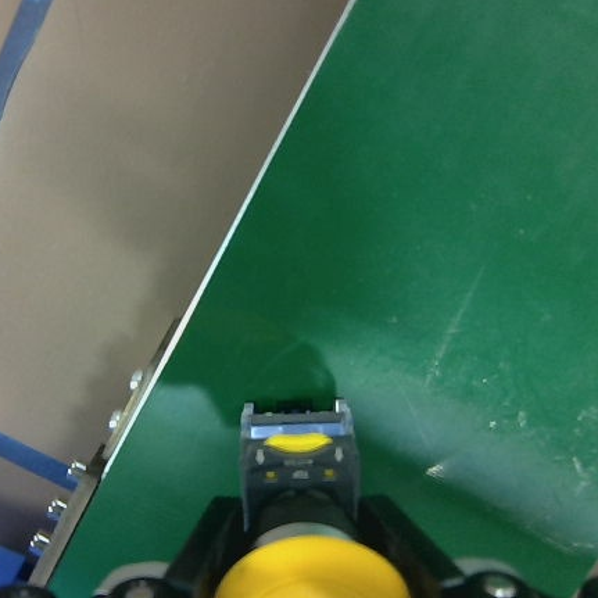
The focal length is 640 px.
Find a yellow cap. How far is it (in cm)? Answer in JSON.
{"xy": [317, 583], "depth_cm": 11.5}
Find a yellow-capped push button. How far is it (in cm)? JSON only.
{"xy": [307, 443], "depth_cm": 15.4}
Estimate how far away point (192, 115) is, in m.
0.243
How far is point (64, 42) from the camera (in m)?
0.238
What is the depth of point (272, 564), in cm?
11.8
